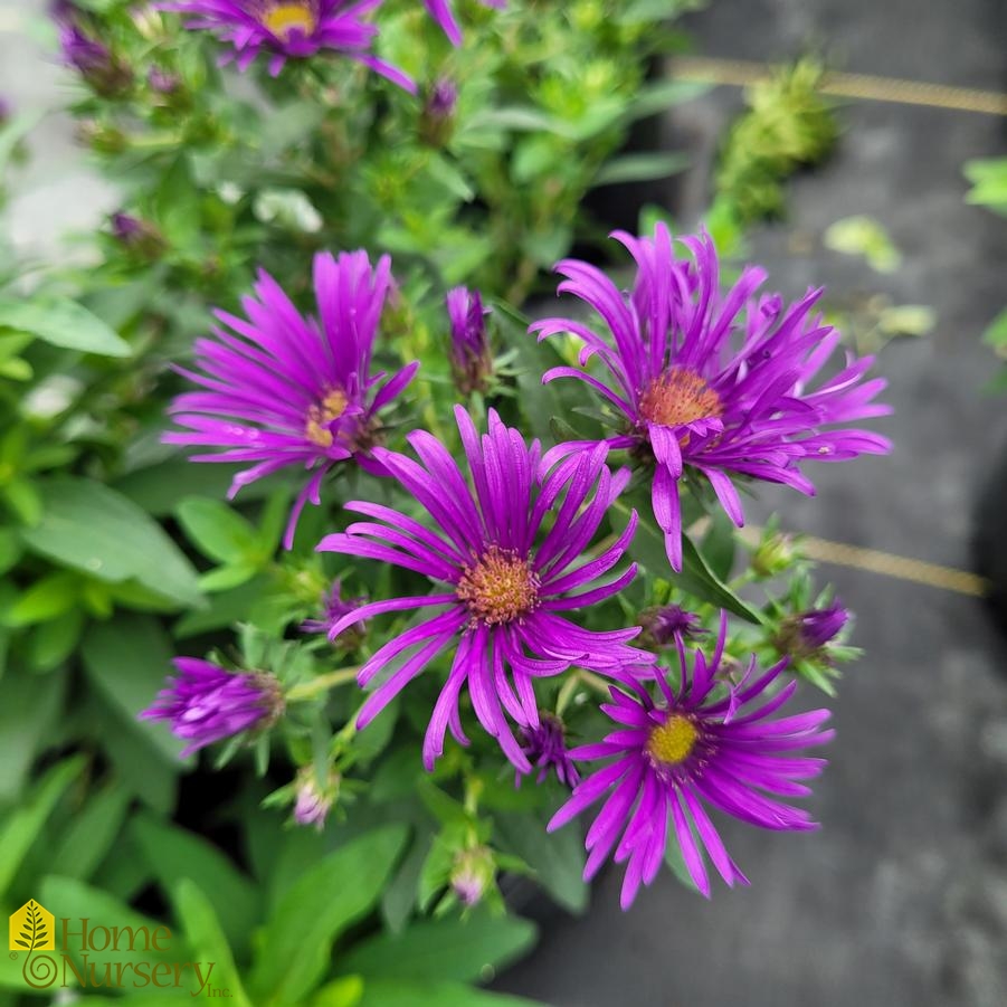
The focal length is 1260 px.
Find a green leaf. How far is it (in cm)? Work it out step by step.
Location: (444, 950)
Edge pixels: (339, 963), (535, 934)
Size in pixels = sqrt((535 - 339)^2 + (963 - 934)^2) = 198 px
Actual size: about 3.3 cm
Distance = focal length * actual size / size in pixels = 1260 * 3.3 / 198 = 21.0 cm
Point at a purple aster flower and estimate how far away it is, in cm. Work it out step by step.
Location: (493, 577)
Edge pixels: (466, 741), (510, 429)
Size in pixels = sqrt((510 - 466)^2 + (741 - 429)^2) = 315 px
Actual size: about 4.0 cm
Distance = focal length * actual size / size in pixels = 1260 * 4.0 / 315 = 16.0 cm
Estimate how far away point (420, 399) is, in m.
0.181
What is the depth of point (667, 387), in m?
0.167
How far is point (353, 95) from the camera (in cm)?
21.8
